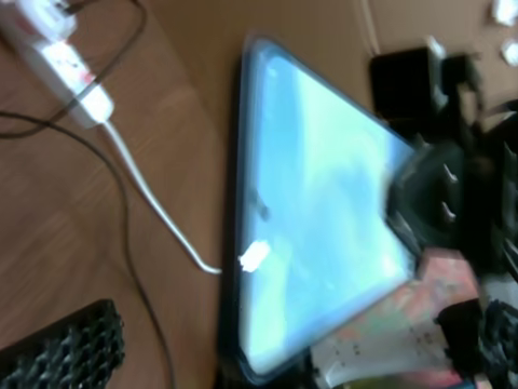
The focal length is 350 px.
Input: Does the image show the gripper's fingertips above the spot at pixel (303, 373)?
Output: Yes.
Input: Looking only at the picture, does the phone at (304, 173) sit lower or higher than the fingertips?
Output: The phone at (304, 173) is higher in the picture.
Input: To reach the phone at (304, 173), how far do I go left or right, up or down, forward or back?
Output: Go 0.4 cm right, 3.7 cm up and 1.3 cm forward.
